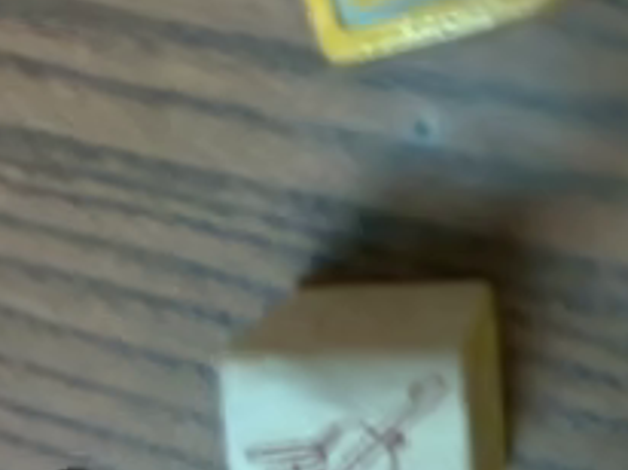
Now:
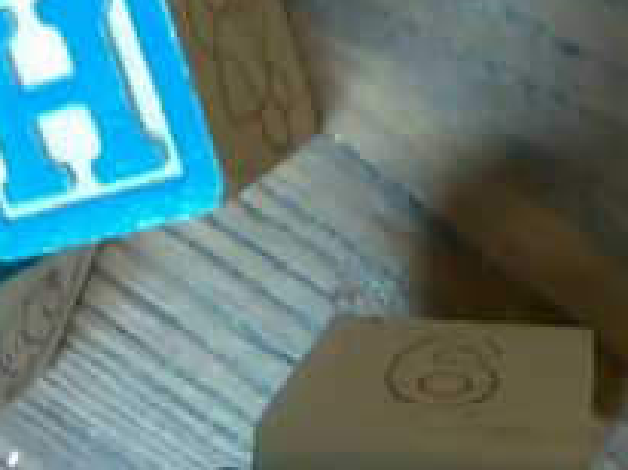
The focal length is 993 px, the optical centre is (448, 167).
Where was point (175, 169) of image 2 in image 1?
out of view
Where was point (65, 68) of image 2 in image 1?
out of view
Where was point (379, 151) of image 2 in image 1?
out of view
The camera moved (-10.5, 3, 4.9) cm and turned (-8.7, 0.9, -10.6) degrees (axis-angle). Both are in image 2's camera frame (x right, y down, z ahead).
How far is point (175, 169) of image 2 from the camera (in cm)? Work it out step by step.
In image 1: out of view, so can't triangulate
Depth by eye: about 9.9 cm
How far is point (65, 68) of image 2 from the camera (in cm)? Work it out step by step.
In image 1: out of view, so can't triangulate
Depth by eye: about 9.9 cm
